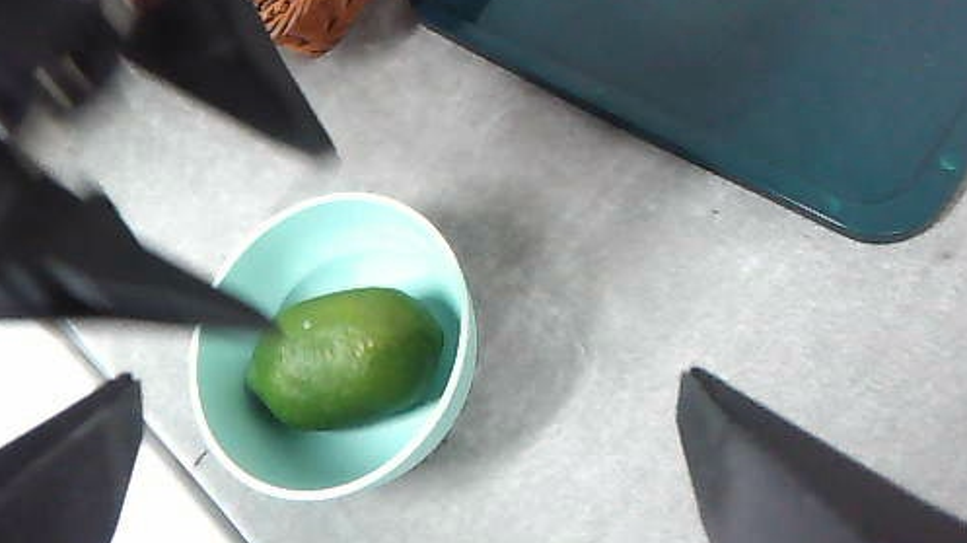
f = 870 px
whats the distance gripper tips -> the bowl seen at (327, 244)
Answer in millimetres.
265
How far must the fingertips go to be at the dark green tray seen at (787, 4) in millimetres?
319
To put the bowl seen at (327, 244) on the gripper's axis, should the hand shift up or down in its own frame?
down
